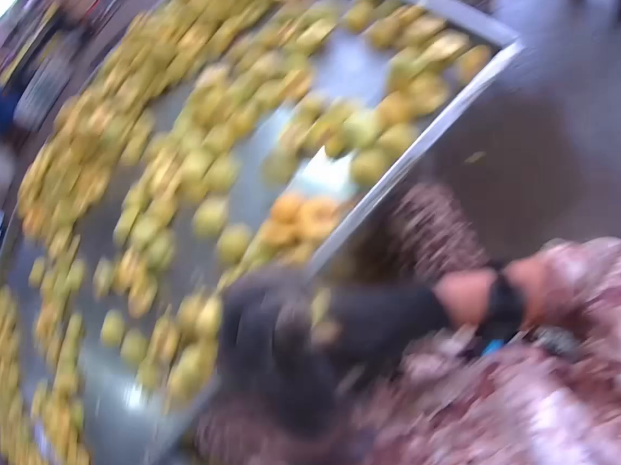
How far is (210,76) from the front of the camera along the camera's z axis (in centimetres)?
66.9

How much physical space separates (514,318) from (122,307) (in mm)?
674

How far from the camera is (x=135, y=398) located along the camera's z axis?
579 millimetres

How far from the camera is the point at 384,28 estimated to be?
0.569 metres

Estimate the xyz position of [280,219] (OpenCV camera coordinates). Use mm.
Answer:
(-46, -20, 517)

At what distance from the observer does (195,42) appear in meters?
0.716

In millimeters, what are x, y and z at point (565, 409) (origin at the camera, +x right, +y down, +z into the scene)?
(133, 102, 124)

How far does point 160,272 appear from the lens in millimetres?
596

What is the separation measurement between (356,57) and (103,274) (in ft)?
2.258

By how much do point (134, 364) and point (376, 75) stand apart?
0.743 metres

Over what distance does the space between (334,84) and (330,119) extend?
114 mm

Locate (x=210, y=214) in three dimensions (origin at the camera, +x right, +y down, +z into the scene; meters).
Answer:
(-0.185, -0.032, 0.594)

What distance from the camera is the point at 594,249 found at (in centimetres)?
22.0

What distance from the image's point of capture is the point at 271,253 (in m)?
0.507

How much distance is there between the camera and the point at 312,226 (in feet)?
1.641

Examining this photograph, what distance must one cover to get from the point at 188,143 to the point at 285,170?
0.239m

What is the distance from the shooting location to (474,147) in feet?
3.169
